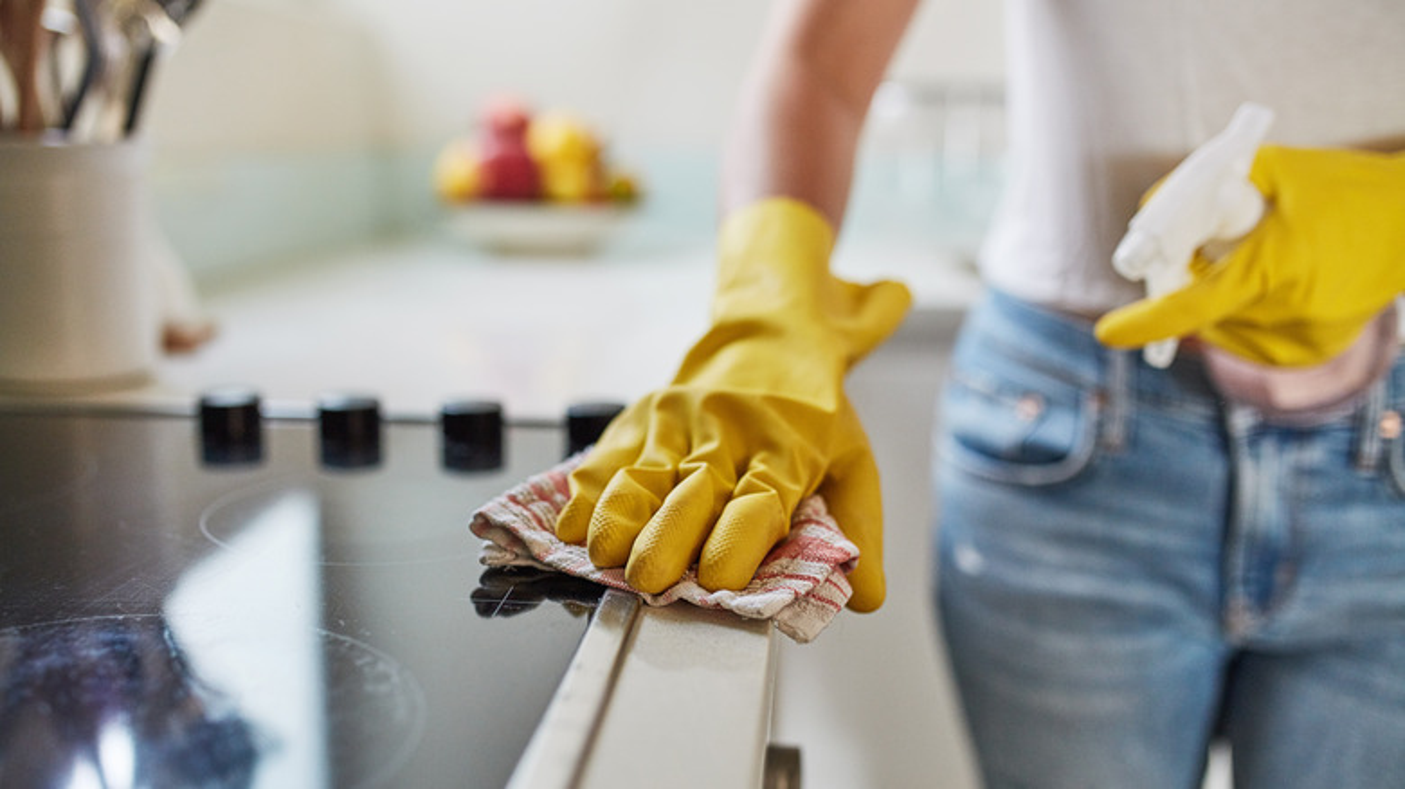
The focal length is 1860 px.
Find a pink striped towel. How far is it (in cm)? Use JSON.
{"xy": [770, 593], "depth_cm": 79.4}
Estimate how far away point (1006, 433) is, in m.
1.211
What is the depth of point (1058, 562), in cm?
119.5
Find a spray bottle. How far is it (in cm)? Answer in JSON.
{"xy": [1195, 213], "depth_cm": 96.7}
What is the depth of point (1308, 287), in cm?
100.7
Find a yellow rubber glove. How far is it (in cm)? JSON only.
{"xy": [744, 422], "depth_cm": 92.1}
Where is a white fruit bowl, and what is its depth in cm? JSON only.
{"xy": [535, 227], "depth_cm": 210.7}
